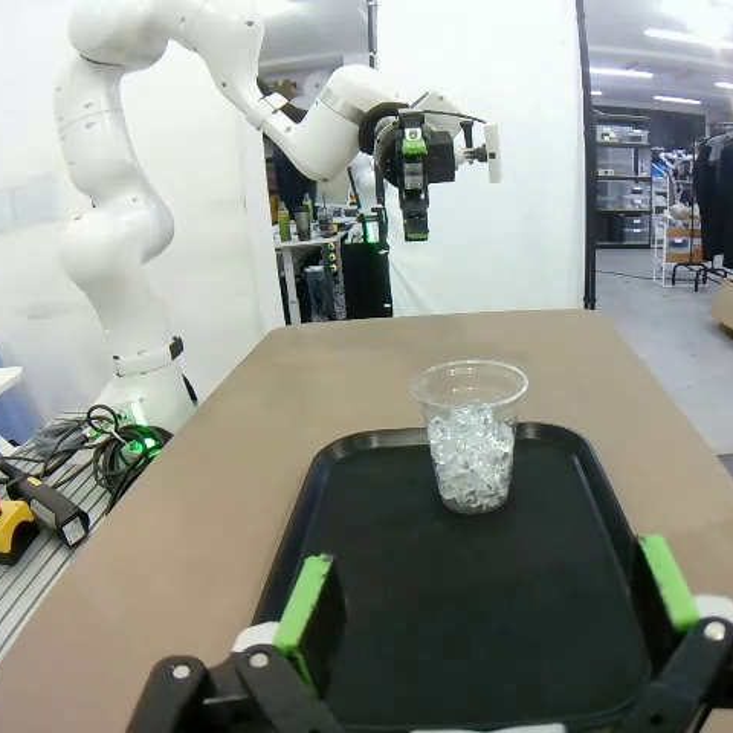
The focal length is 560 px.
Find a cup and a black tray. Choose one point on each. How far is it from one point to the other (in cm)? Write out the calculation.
Cup: at (471, 451), depth ≈ 39.9 cm
Black tray: at (492, 619), depth ≈ 32.2 cm
Gap in the image plane ≈ 9.7 cm
Depth gap = 39.9 - 32.2 = 7.7 cm
Distance = √(gap in the image plane² + depth gap²) = √(9.7² + 7.7²) = 12.4 cm
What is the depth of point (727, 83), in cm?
437.1
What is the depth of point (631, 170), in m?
5.149
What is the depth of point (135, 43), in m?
0.605
